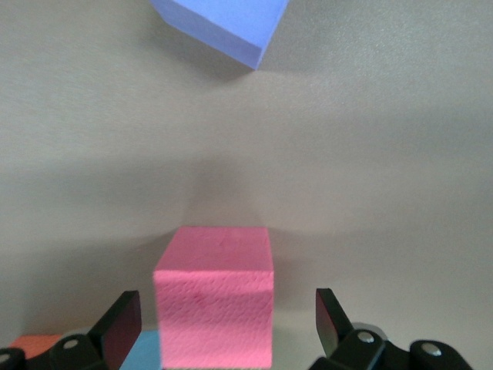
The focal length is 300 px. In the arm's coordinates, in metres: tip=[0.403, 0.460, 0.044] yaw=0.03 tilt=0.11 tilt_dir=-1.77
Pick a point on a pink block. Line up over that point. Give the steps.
Pink block: pixel (214, 271)
Where the gripper would land: (228, 294)
Offset right in the picture ≈ -0.004 m
Offset up in the picture ≈ 0.025 m
Picture right, in the arm's axes = (cos(yaw), sin(yaw)) = (cos(0.03), sin(0.03)) = (1.000, 0.030)
Picture up, in the arm's axes = (-sin(yaw), cos(yaw)) = (-0.030, 1.000)
Move = offset right * picture right + offset up * picture up = -0.004 * (1.000, 0.030) + 0.025 * (-0.030, 1.000) = (-0.005, 0.025) m
Target = tip + move = (0.403, 0.460) + (-0.005, 0.025) = (0.398, 0.485) m
Distance to move = sqrt((-0.005)^2 + 0.025^2) = 0.025 m
Already lined up (within 0.02 m)? 0.025 >= 0.02, so no
